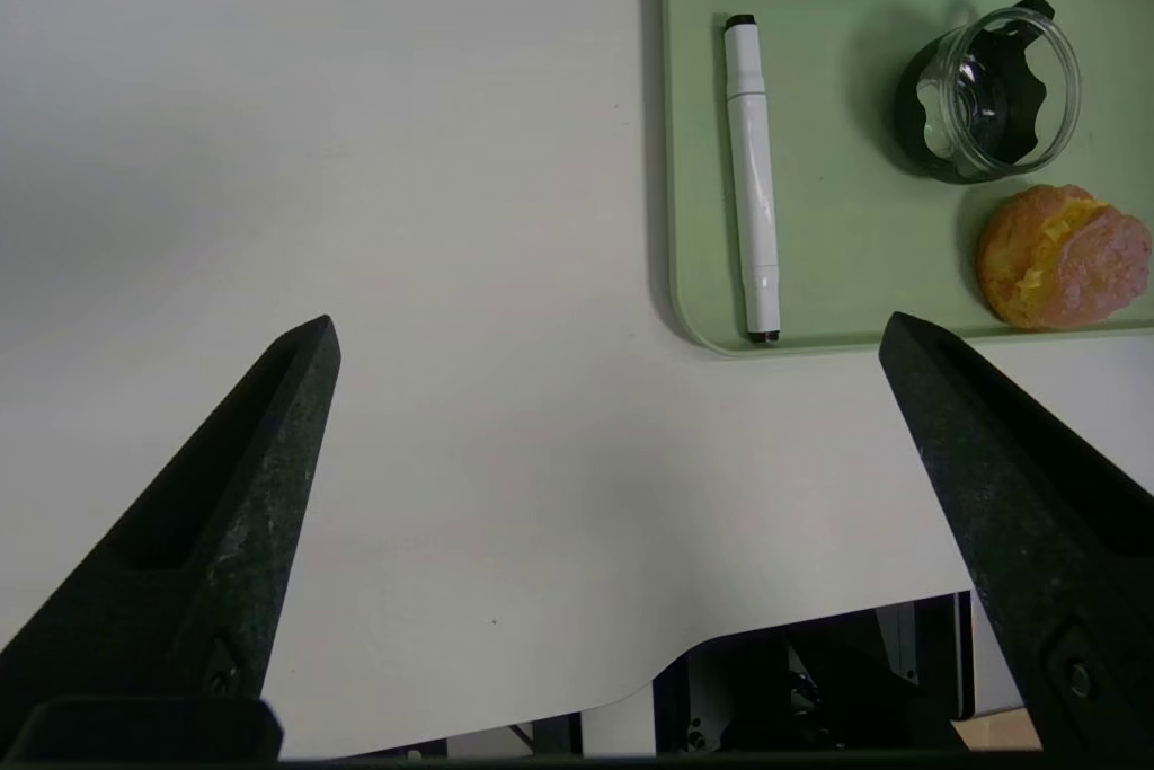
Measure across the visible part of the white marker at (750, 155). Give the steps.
Real size: about 15.5 cm
Opposite edges: (740, 14), (764, 342)
Size in pixels = sqrt((764 - 740)^2 + (342 - 14)^2) = 329 px
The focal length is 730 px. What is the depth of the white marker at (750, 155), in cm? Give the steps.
Distance = focal length * real size / size in pixels = 730 * 15.5 / 329 = 34.4 cm
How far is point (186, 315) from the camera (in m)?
0.299
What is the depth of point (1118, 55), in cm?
41.5
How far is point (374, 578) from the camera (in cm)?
32.4
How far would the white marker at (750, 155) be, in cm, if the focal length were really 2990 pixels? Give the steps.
Distance = focal length * real size / size in pixels = 2990 * 15.5 / 329 = 140.9 cm
